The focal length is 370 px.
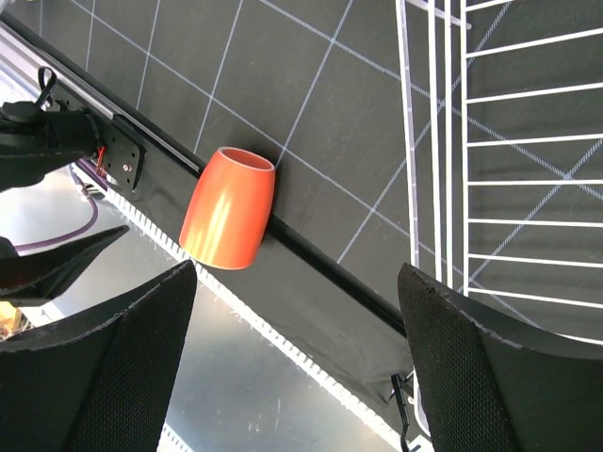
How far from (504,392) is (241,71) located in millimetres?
367

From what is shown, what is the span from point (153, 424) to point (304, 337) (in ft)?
1.080

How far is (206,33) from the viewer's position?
0.377 metres

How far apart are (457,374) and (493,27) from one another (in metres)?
0.261

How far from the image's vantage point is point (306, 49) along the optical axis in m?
0.330

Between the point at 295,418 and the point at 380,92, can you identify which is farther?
the point at 295,418

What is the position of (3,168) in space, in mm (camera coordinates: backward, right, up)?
(-270, -222, 43)

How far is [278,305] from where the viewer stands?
43.3 centimetres

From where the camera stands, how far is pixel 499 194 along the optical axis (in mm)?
287

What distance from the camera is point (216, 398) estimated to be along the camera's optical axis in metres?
0.550

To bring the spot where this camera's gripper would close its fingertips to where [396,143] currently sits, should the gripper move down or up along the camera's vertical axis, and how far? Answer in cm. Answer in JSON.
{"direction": "up", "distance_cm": 8.8}

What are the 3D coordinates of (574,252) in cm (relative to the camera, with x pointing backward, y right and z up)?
(-27.3, 20.3, -2.0)

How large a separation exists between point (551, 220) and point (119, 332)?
29.9 cm

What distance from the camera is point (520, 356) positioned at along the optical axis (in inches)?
2.62

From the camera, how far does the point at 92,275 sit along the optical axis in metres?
0.624

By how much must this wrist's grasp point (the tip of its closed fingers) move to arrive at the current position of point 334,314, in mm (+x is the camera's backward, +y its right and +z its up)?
(-248, 37, -78)

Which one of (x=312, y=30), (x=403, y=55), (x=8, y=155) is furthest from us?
(x=312, y=30)

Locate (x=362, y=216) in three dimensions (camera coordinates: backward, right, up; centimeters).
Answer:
(-35.1, 5.6, 0.9)

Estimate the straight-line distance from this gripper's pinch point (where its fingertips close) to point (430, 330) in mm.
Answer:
57

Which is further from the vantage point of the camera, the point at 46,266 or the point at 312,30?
the point at 312,30

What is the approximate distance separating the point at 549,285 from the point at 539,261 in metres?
0.022

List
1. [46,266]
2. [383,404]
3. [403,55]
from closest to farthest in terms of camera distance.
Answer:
[403,55]
[46,266]
[383,404]

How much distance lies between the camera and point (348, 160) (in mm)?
342

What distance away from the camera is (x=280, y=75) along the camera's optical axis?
13.80 inches

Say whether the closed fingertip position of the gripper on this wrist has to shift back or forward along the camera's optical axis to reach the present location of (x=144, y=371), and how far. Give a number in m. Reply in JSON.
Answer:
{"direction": "back", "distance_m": 0.047}

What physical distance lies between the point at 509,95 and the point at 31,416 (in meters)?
0.307

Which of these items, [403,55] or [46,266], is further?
[46,266]
